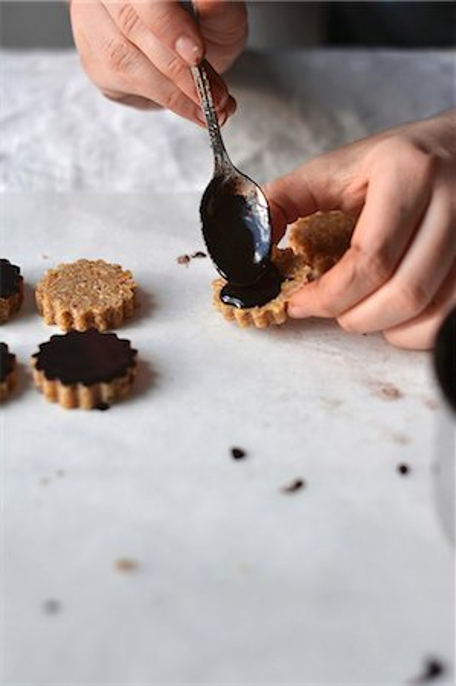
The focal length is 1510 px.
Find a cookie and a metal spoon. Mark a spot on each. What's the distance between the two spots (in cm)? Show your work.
Cookie: pixel (84, 369), depth ≈ 64.6 cm
Metal spoon: pixel (232, 206), depth ≈ 70.1 cm
Offset across the image ≈ 9.8 cm
Depth offset = 70.1 - 64.6 = 5.5 cm
Distance = √(offset across the image² + depth offset²) = √(9.8² + 5.5²) = 11.2 cm
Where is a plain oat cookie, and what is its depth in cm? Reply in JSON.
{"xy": [86, 294], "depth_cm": 70.1}
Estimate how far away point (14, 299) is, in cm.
70.0
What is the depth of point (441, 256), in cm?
64.3
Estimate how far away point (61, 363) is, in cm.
64.9
